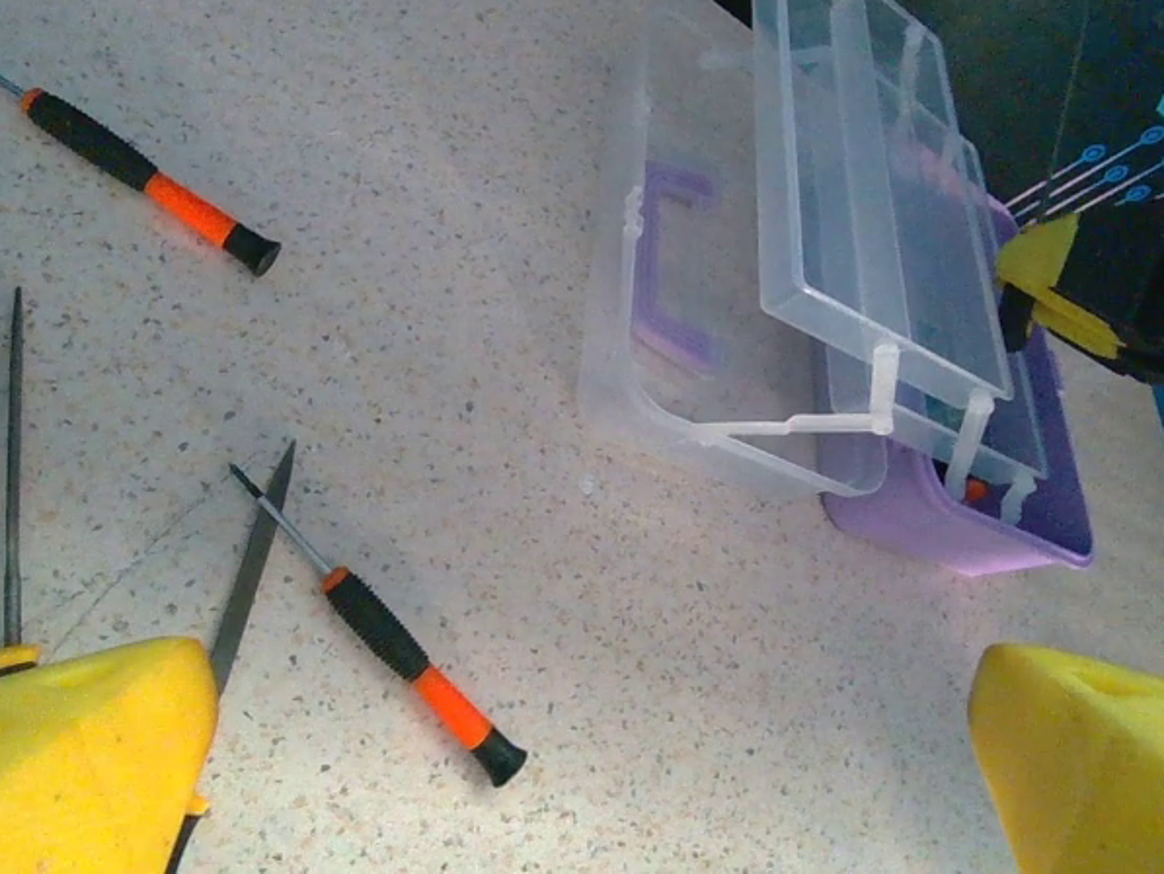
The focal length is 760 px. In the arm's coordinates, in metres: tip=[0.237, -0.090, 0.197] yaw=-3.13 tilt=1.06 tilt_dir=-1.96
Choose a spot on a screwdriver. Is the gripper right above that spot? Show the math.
Screwdriver: at (53, 114)
Where the gripper would land: (251, 739)
Error right in the picture ≈ -0.106 m
Error up in the picture ≈ 0.194 m
Picture right, in the arm's axes = (cos(yaw), sin(yaw)) = (cos(-3.13), sin(-3.13)) = (-1.000, -0.012)
Picture up, in the arm's axes = (-sin(yaw), cos(yaw)) = (0.012, -1.000)
Move = error right × picture right + error up × picture up = -0.106 × (-1.000, -0.012) + 0.194 × (0.012, -1.000) = (0.108, -0.193) m
Goal = tip + move = (0.237, -0.090) + (0.108, -0.193) = (0.345, -0.283) m
Length of the move = √(0.108² + (-0.193)²) = 0.221 m
Lined up (within 0.02 m)? 0.221 ≥ 0.02, so no
